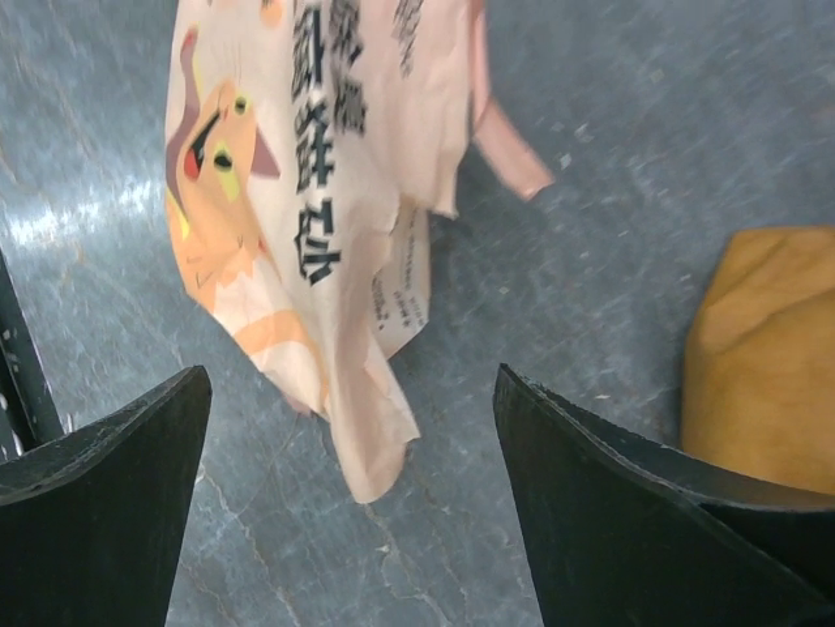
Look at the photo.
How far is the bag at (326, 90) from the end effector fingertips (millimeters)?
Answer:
94 millimeters
